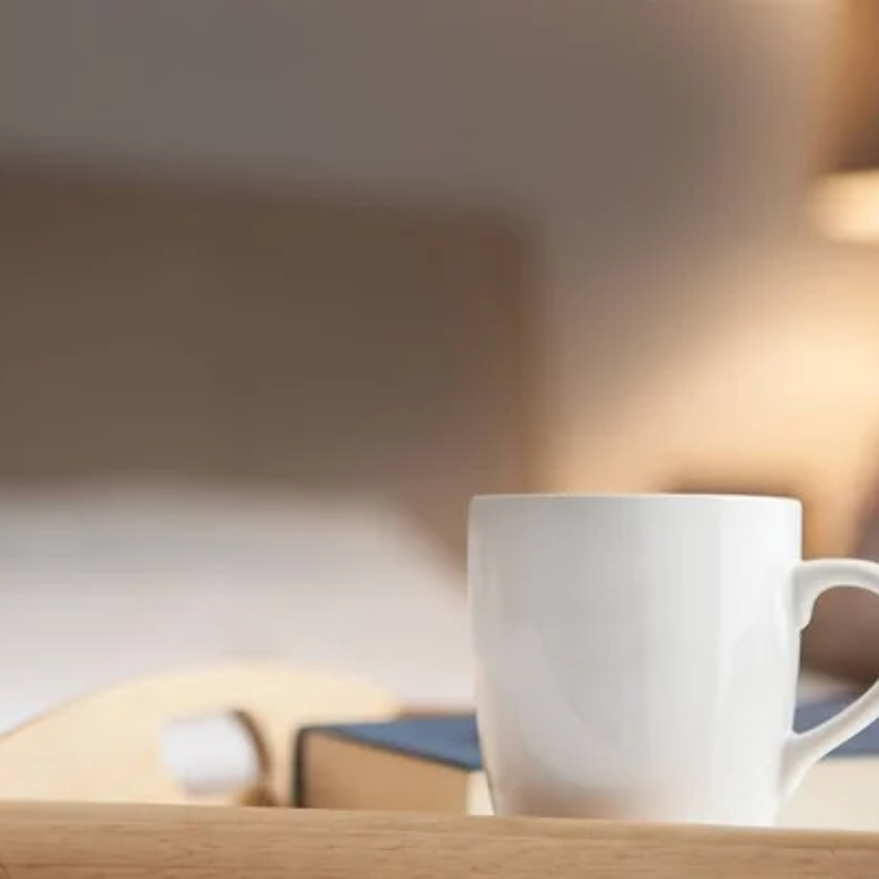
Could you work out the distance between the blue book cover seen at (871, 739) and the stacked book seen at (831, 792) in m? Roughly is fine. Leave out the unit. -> 0.03
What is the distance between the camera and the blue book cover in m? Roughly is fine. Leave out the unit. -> 0.77
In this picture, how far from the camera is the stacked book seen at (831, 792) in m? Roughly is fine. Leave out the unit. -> 0.75
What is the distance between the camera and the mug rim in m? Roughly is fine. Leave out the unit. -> 0.66
